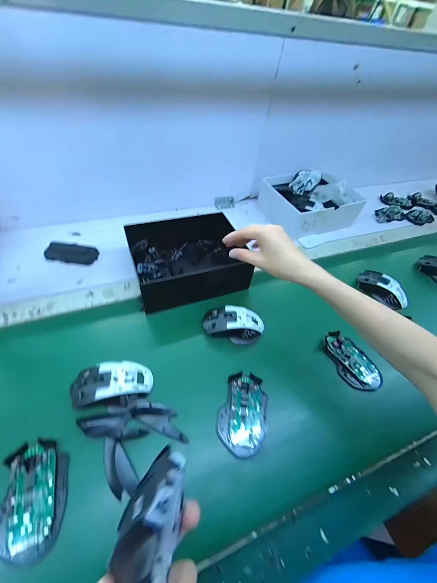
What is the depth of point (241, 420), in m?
0.372
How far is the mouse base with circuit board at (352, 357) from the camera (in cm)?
45.2
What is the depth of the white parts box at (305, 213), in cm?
72.4
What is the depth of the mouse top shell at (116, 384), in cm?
37.7
